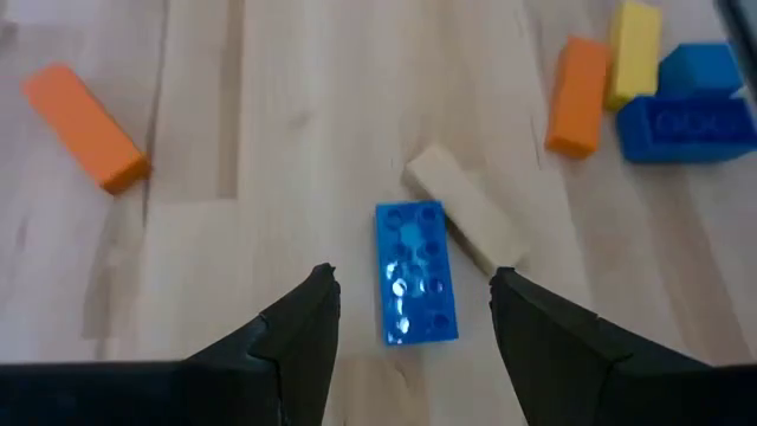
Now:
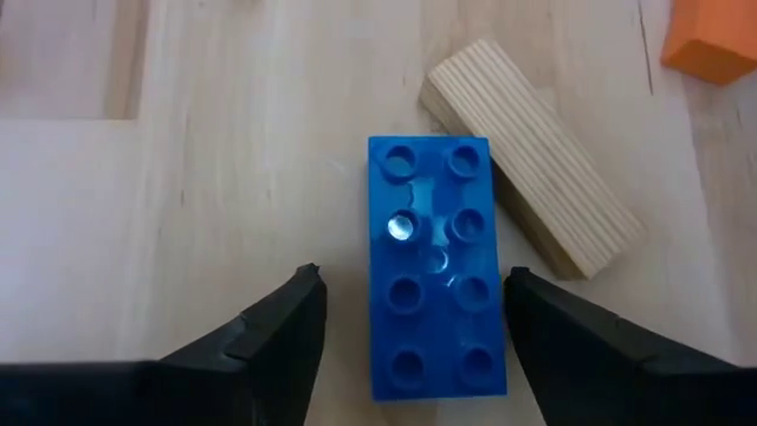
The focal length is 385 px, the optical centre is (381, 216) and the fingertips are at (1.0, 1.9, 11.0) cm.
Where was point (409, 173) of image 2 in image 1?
[399, 224]
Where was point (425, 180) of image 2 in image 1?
[407, 227]
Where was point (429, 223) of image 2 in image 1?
[410, 249]
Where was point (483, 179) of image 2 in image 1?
[439, 225]
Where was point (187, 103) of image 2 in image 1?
[266, 187]
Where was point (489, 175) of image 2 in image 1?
[442, 223]
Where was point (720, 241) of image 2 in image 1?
[585, 249]
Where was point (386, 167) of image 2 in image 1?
[386, 221]
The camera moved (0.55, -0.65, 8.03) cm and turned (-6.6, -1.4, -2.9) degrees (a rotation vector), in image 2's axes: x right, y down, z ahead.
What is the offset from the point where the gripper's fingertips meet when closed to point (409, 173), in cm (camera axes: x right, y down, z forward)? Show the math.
Match in image 1: (399, 224)
Lens distortion: small
With the camera's turn undone = (399, 224) rotated by (6.6, 1.4, 2.9) degrees = (409, 181)
Shift in y = 181 − 173 = 8 px, too small to triangulate
Depth ≈ 9.2 cm
Right of the camera = (x − centre x) × depth / focal length = (409 − 381) × 9.2 / 385 = 0.7 cm
Down from the camera = (y − centre y) × depth / focal length = (173 − 216) × 9.2 / 385 = -1.0 cm
From the fingertips = (right, down, depth) − fingertips = (0.7, -1.0, 9.2) − (1.0, 1.9, 11.0) = (-0.3, -2.9, -1.8) cm
If I closed now, would that point be between the fingertips? no
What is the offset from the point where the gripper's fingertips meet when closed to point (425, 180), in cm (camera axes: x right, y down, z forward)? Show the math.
Match in image 1: (407, 227)
Lens distortion: small
With the camera's turn undone = (407, 227) rotated by (6.6, 1.4, 2.9) degrees = (417, 184)
Shift in x = 417 − 425 = -8 px, too small to triangulate
Depth ≈ 9.4 cm
Right of the camera = (x − centre x) × depth / focal length = (425 − 381) × 9.4 / 385 = 1.1 cm
Down from the camera = (y − centre y) × depth / focal length = (180 − 216) × 9.4 / 385 = -0.9 cm
From the fingertips = (right, down, depth) − fingertips = (1.1, -0.9, 9.4) − (1.0, 1.9, 11.0) = (0.1, -2.8, -1.6) cm
If I closed now, would that point be between the fingertips? no
